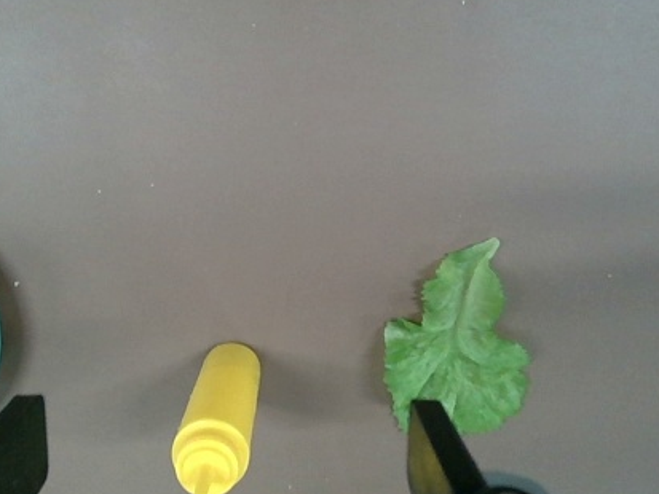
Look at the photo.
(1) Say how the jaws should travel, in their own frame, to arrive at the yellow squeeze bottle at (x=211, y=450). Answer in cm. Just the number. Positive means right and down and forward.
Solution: (-2, 12, 19)
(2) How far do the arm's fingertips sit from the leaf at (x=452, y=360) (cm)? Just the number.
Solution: 37
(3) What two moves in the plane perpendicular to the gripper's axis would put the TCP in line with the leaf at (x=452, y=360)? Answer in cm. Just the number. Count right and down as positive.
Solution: (16, 11)
